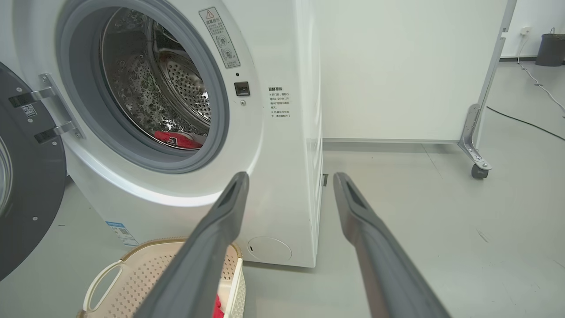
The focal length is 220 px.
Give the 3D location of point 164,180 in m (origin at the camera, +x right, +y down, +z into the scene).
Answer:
(-0.246, 0.048, 0.457)

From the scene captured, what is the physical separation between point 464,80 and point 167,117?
3.218ft

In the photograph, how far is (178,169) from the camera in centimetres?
43.0

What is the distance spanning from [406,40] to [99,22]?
2.627 ft

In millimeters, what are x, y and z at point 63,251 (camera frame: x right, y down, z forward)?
(-702, 302, 667)

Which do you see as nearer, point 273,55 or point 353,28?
point 273,55

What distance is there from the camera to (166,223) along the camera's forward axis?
508mm

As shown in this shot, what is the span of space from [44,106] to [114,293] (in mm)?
379

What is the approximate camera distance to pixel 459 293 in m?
0.450

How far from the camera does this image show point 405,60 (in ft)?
2.372

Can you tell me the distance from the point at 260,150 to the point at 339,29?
1.946 ft

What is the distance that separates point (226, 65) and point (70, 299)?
0.717 metres

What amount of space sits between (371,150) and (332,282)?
0.638 m

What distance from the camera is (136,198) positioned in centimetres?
47.8

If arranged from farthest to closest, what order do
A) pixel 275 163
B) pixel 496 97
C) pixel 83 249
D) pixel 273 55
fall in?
pixel 496 97
pixel 83 249
pixel 275 163
pixel 273 55

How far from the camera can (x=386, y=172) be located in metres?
0.829

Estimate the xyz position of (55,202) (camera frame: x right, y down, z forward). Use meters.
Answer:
(-0.426, 0.086, 0.392)

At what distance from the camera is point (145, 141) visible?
1.573 feet

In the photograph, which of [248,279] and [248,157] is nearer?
[248,157]

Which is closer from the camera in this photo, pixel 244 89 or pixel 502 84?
pixel 244 89

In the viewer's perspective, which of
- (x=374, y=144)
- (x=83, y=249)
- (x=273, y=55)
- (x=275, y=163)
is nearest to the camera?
(x=273, y=55)

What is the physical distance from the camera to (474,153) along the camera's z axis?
780 millimetres

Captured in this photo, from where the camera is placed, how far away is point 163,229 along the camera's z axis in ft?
1.724
